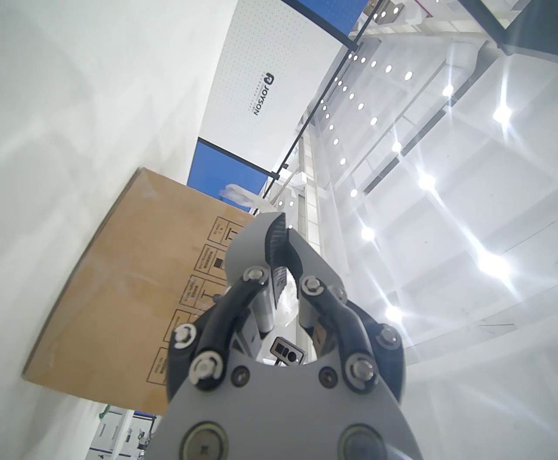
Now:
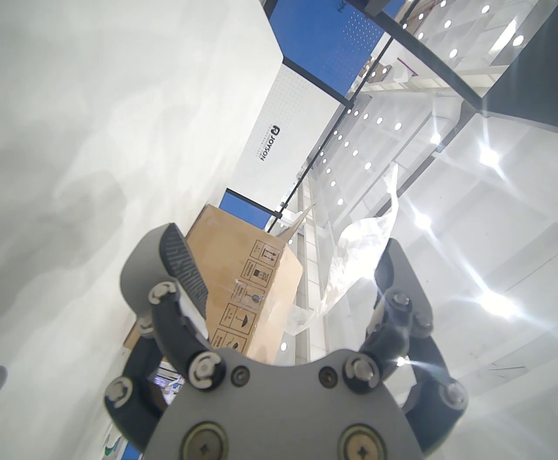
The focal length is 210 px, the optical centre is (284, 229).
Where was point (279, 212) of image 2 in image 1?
[276, 173]
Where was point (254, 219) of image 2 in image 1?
[251, 181]
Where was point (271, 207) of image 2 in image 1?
[267, 167]
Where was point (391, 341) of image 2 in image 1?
on the gripper
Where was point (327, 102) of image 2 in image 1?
[328, 43]
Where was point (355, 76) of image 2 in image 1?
[359, 12]
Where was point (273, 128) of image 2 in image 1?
[267, 76]
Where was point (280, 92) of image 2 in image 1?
[273, 32]
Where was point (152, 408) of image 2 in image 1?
on the gripper
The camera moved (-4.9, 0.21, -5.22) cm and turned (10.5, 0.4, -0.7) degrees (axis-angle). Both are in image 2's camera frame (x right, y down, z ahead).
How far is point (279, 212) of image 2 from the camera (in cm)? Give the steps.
Same point in image 1: (276, 173)
Lens distortion: small
Without the rotation = (276, 173) rotated by (-10.5, -0.4, 0.7) degrees = (275, 213)
Disparity in x = 275 - 279 = -4 px, too small to triangulate
Estimated depth: about 270.8 cm
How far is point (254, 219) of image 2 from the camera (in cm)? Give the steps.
Same point in image 1: (251, 181)
Lens distortion: small
Without the rotation = (251, 181) rotated by (-10.5, -0.4, 0.7) degrees = (251, 220)
Disparity in x = 251 - 254 = -3 px, too small to triangulate
Estimated depth: about 279.0 cm
